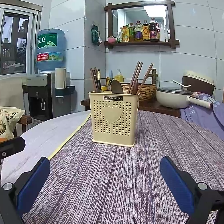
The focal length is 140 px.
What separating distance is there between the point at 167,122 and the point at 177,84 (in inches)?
30.40

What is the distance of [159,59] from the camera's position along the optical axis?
4.022 feet

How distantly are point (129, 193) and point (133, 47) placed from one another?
136.9 centimetres

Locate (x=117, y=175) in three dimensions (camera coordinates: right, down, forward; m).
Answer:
(0.012, 0.135, 0.271)

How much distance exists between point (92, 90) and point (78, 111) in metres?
0.238

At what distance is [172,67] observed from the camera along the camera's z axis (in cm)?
119.2

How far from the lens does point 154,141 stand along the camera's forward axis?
16.91 inches

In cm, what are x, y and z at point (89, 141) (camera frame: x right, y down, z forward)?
(-6.9, 9.4, 42.6)

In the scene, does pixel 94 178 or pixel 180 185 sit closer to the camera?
pixel 180 185

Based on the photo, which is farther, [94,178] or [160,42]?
[160,42]

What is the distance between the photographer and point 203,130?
499mm

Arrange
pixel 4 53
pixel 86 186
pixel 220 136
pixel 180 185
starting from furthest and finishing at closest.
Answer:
1. pixel 4 53
2. pixel 220 136
3. pixel 86 186
4. pixel 180 185

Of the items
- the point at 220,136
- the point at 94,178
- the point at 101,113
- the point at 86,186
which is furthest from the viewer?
the point at 220,136

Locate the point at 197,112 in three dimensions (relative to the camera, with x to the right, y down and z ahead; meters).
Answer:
(0.551, -0.006, 0.760)

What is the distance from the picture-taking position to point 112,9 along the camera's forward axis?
1.243 metres

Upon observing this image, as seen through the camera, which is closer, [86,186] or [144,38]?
[86,186]

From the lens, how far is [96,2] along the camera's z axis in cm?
111.5

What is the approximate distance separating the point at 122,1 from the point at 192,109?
4.476 feet

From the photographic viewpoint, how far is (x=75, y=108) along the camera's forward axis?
4.150ft

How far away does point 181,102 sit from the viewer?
0.833 m

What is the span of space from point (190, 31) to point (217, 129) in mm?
992

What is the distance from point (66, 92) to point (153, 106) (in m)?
0.684

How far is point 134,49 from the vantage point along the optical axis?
130.2cm
